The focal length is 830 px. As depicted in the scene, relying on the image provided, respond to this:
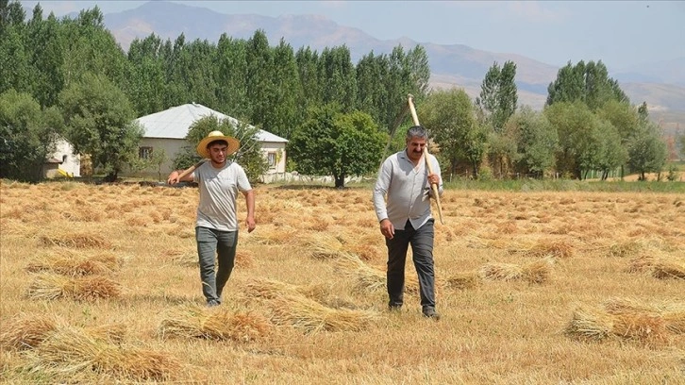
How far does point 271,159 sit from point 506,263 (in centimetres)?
4987

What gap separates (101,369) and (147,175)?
5284 cm

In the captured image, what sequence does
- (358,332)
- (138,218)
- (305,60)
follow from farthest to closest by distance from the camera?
1. (305,60)
2. (138,218)
3. (358,332)

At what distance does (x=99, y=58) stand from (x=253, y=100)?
1152cm

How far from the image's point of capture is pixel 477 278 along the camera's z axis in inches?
424

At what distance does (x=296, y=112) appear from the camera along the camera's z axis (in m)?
64.4

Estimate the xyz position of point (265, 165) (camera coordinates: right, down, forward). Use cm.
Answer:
(-499, -175, 5388)

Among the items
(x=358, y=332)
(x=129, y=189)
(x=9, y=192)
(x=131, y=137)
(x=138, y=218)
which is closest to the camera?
(x=358, y=332)

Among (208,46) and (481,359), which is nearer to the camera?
(481,359)

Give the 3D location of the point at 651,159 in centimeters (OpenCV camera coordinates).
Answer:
(2910, -315, 7819)

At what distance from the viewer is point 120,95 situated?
52219mm

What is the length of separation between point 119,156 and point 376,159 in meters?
16.2

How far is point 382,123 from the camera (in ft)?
223

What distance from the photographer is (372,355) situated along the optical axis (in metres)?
6.48

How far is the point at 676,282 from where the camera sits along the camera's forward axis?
36.2 feet

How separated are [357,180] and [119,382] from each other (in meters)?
53.4

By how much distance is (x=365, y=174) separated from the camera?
5431 cm

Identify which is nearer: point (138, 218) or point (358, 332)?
point (358, 332)

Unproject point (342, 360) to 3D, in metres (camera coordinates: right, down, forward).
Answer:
(0.00, 1.28, 6.32)

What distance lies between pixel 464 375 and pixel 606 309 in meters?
2.90

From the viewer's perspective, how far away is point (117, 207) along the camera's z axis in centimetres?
2561

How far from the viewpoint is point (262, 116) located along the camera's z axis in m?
62.4
